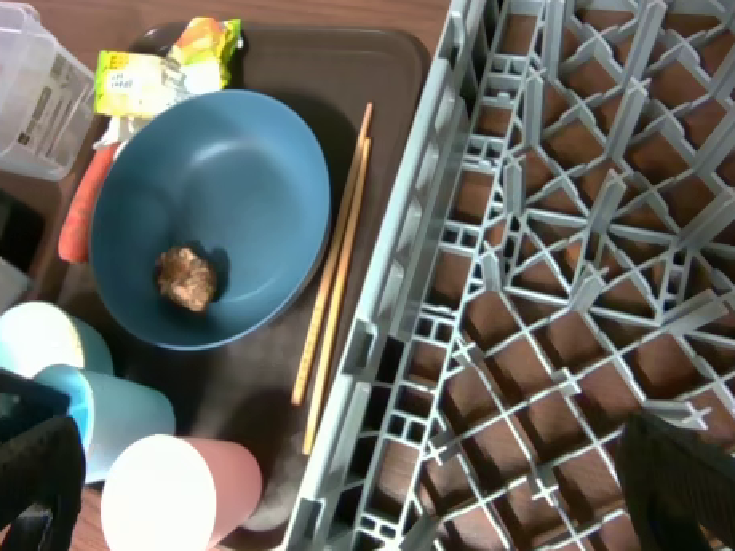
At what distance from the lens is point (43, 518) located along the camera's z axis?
8.1 cm

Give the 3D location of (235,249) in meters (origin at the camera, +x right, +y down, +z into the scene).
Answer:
(-0.107, -0.021, 0.418)

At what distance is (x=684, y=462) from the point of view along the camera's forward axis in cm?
7.7

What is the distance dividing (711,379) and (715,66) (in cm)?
20.6

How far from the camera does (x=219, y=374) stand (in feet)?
1.304

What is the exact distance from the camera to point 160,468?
304 millimetres

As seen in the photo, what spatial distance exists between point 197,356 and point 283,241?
0.372 feet

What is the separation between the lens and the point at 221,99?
1.325 ft

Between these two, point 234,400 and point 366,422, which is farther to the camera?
point 234,400

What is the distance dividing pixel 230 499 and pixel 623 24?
1.334ft

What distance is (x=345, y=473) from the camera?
0.975ft

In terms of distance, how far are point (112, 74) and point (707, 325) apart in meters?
0.491

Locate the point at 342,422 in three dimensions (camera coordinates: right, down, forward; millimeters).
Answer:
(-13, 77, 272)

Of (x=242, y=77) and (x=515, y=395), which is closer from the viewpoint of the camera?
(x=515, y=395)

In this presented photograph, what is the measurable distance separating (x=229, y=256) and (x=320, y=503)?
0.216m

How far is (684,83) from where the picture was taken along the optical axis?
0.348 meters

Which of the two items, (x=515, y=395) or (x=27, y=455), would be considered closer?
(x=27, y=455)

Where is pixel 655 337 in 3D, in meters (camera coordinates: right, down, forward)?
(0.175, 0.038, 0.319)

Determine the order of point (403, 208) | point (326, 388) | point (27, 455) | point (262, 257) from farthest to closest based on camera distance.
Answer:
point (262, 257)
point (326, 388)
point (403, 208)
point (27, 455)

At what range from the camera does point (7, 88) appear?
16.10 inches

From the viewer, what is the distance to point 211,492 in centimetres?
29.2

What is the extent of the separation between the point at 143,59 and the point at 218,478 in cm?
35.2

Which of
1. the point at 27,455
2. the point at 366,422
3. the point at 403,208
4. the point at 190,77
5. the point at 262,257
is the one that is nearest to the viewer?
the point at 27,455
